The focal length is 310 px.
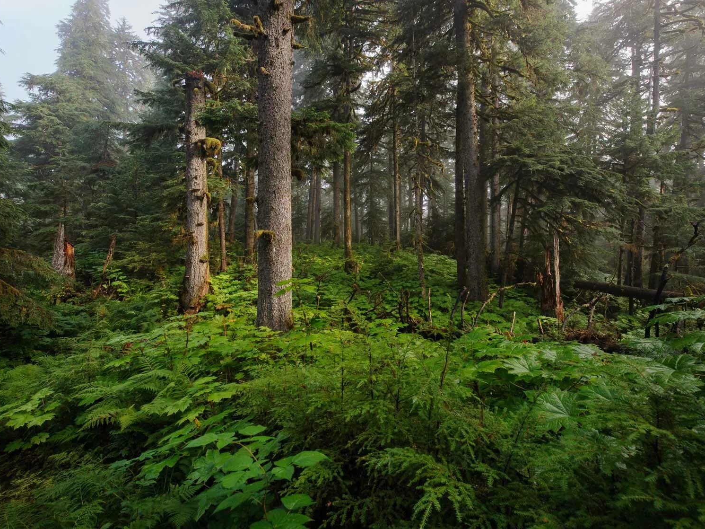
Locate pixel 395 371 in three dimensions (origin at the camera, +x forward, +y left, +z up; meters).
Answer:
(1.94, -0.27, -0.68)

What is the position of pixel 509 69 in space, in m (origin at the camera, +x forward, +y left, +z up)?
(9.22, -4.70, 5.86)

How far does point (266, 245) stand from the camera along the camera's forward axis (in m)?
5.01

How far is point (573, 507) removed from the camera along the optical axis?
1110 millimetres

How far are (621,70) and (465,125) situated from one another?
2071 cm

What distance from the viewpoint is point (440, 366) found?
7.32 feet

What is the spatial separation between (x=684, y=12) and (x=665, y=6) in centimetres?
235

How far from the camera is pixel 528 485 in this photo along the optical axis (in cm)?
135

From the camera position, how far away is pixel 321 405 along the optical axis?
6.26 feet

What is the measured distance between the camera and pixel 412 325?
4757 millimetres

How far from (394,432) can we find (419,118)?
1223cm

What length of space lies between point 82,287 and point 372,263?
1066cm

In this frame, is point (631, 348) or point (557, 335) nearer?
point (631, 348)

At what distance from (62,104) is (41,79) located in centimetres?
437

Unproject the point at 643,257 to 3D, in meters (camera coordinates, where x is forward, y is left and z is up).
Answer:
(12.43, -11.80, 0.29)

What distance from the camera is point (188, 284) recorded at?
8.53 metres

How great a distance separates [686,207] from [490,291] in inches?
279

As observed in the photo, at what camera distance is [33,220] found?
30.9ft

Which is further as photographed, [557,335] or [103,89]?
[103,89]

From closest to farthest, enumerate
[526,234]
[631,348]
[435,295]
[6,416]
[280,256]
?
[631,348] → [6,416] → [280,256] → [435,295] → [526,234]

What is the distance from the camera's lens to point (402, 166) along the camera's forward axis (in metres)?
16.3

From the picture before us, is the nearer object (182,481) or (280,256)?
(182,481)

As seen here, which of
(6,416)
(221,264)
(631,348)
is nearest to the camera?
(631,348)
